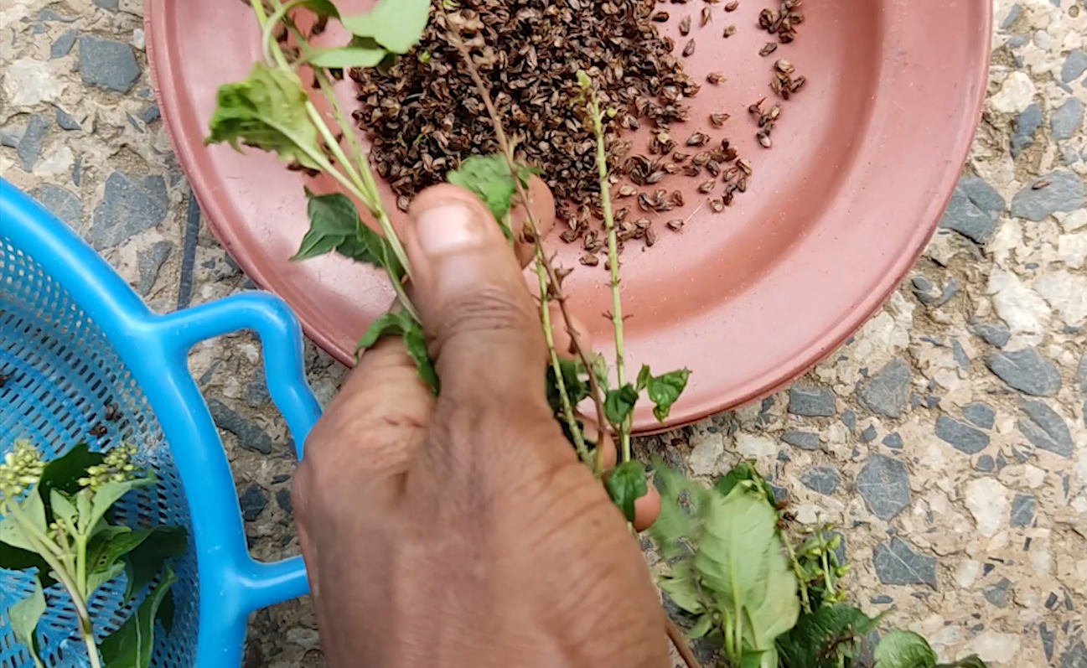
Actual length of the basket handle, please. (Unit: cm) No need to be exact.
9
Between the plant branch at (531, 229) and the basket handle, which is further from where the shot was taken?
basket handle
